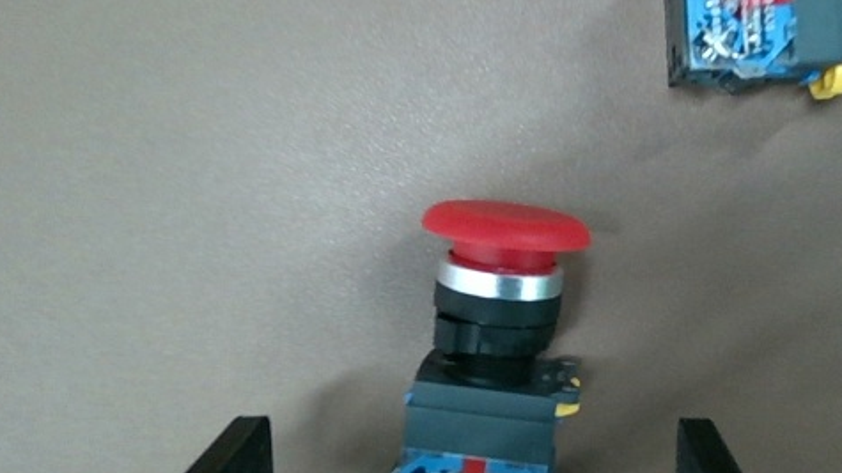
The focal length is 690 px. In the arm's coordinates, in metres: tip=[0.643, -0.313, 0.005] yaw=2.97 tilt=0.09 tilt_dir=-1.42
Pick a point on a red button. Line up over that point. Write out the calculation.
Red button: pixel (497, 236)
Going straight down, the gripper lands at: (476, 433)
Offset right in the image ≈ 0.007 m
Offset up in the image ≈ 0.049 m
Image right, in the arm's axes = (cos(yaw), sin(yaw)) = (cos(2.97), sin(2.97)) = (-0.985, 0.171)
Image up, in the arm's axes = (-sin(yaw), cos(yaw)) = (-0.171, -0.985)
Move = offset right × image right + offset up × image up = 0.007 × (-0.985, 0.171) + 0.049 × (-0.171, -0.985) = (-0.015, -0.047) m
New position = tip + move = (0.643, -0.313) + (-0.015, -0.047) = (0.628, -0.360) m
Length of the move = √((-0.015)² + (-0.047)²) = 0.049 m
Lined up already (within 0.02 m)? 0.049 ≥ 0.02, so no
